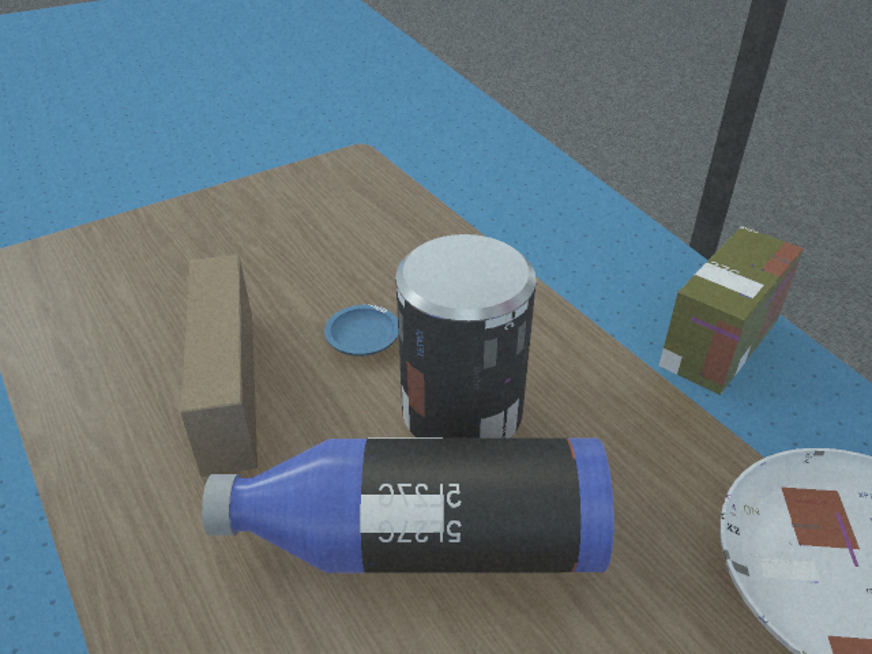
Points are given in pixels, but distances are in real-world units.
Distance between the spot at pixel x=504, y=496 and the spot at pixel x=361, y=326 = 21.5 centimeters
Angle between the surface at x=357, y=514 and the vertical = 46 deg
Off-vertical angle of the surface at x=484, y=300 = 89 deg
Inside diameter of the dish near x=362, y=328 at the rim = 4.3 centimeters
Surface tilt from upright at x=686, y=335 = 0 deg
